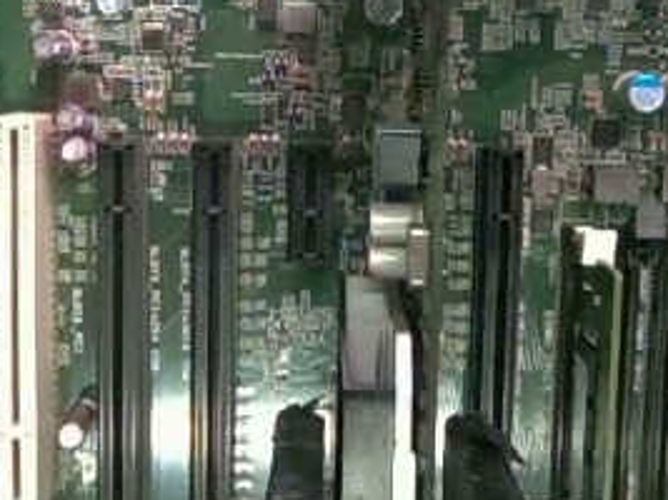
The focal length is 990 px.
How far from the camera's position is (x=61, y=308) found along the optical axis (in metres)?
0.220

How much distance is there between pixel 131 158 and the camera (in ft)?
0.696

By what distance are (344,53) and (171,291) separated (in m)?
0.065

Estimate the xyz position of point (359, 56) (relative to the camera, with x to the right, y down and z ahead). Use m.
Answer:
(0.005, -0.042, 0.211)

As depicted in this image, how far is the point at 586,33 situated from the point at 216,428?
0.393 feet

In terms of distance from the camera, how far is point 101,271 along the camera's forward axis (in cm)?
21.8

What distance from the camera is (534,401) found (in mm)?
224

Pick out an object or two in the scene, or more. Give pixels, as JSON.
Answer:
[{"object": "gpu", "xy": [379, 281]}]

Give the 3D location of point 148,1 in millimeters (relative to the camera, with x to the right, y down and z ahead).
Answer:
(-40, -54, 209)

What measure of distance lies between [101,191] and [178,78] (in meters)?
0.030

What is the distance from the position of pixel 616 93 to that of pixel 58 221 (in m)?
0.125

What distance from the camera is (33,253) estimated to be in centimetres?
20.8

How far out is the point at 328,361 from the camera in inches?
8.78

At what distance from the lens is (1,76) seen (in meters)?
0.211

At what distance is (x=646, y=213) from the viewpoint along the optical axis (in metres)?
0.203
